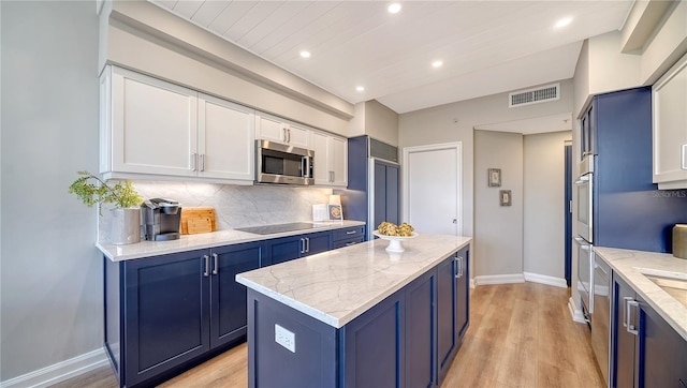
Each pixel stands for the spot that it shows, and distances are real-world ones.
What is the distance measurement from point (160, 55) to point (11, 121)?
1.03m

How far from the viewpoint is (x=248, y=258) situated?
2.28 m

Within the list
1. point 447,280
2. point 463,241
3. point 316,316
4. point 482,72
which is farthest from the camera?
point 482,72

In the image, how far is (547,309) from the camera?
121 inches

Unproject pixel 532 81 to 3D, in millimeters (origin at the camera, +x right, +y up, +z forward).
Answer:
(2375, 1406, 3229)

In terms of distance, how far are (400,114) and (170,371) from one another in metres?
4.43

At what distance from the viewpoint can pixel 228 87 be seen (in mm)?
2443

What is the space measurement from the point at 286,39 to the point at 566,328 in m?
3.92

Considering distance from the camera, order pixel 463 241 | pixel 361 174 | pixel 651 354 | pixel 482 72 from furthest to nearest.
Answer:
pixel 361 174
pixel 482 72
pixel 463 241
pixel 651 354

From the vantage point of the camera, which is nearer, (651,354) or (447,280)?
(651,354)

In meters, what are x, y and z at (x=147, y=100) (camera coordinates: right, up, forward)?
(-1.51, 0.72, 1.99)

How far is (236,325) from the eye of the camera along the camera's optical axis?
7.32 ft

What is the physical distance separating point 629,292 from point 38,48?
4.00m

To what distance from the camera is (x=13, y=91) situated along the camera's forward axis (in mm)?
1714

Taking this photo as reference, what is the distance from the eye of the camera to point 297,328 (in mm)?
1032

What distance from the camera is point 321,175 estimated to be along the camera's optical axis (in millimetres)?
3512

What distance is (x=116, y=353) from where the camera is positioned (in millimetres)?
1765

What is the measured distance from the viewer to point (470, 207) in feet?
12.6

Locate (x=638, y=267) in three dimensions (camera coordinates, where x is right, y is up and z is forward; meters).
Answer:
(1.73, -0.43, 1.51)

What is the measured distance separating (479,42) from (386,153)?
7.00 ft

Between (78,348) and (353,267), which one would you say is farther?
(78,348)

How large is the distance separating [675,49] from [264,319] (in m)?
2.69

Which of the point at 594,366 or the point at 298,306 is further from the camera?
the point at 594,366
